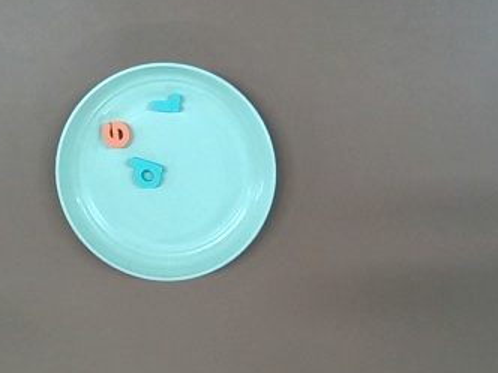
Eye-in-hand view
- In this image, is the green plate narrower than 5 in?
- No
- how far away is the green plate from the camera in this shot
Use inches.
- About 21.8 in
